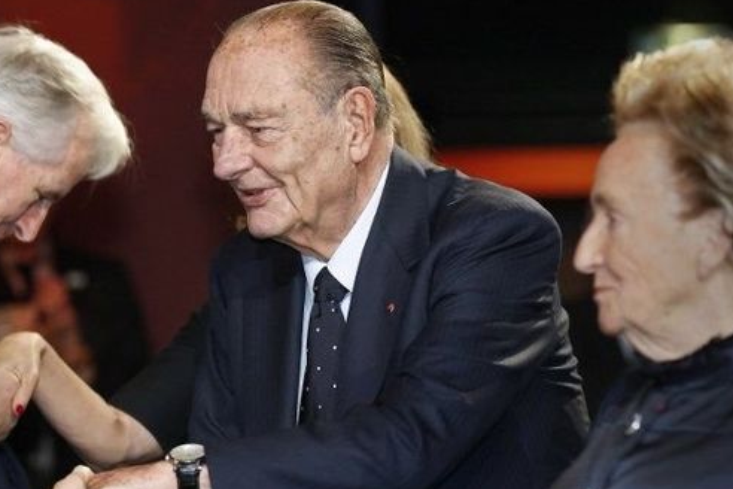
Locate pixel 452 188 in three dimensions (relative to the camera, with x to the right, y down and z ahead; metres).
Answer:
(0.15, -0.10, 3.10)

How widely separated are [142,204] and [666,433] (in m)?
2.34

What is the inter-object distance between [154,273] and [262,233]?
53.3 inches

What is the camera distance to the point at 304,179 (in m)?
3.04

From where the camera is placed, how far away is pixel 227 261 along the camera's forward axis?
3293 millimetres

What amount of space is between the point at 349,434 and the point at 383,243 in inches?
14.2

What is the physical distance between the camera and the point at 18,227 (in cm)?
344

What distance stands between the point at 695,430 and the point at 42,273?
2.46m

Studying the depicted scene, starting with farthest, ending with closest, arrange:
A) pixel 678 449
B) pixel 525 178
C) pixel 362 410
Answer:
pixel 525 178
pixel 362 410
pixel 678 449

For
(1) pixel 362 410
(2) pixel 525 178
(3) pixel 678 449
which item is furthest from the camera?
(2) pixel 525 178

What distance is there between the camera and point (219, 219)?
172 inches

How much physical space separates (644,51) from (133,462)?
54.8 inches

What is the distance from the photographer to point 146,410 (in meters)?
3.52

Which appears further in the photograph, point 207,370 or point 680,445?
point 207,370

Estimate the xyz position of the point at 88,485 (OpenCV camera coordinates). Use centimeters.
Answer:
(-46, 40, 302)

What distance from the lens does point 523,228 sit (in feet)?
9.73

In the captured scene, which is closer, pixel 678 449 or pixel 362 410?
pixel 678 449

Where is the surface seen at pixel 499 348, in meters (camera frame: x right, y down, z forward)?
(0.21, 0.16, 2.89)

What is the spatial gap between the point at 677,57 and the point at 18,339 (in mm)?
1553

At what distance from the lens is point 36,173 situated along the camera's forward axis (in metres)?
3.37

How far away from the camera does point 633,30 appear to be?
3.89m

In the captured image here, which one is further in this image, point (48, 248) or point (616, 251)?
point (48, 248)

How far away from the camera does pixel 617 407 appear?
2.42m
